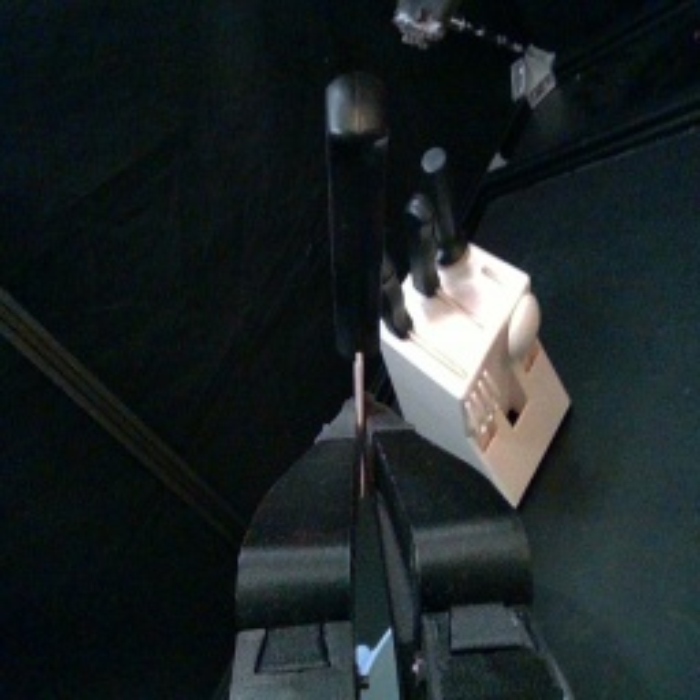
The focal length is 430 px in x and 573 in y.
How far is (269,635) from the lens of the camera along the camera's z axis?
0.07 meters

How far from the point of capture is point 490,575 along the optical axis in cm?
7.2

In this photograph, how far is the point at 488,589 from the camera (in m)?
0.07
